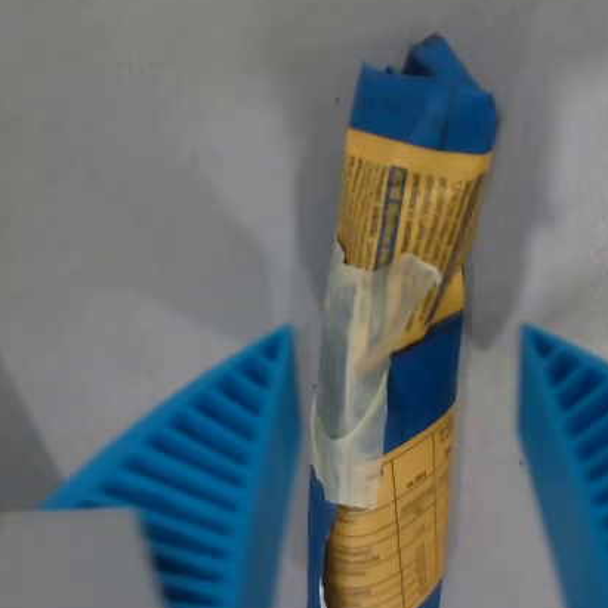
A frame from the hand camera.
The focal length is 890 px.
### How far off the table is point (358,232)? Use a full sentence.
Point (358,232) is 31 mm above the table.

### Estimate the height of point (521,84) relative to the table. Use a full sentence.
Measured up from the table, point (521,84) is at 0 mm.

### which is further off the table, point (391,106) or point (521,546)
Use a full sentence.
Of point (391,106) and point (521,546), point (391,106) is higher.

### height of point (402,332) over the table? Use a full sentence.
Relative to the table, the height of point (402,332) is 28 mm.

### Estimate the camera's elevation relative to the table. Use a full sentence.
The camera is 202 mm above the table.

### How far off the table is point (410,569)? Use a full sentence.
Measured up from the table, point (410,569) is at 29 mm.

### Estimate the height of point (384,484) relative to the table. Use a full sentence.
Measured up from the table, point (384,484) is at 33 mm.

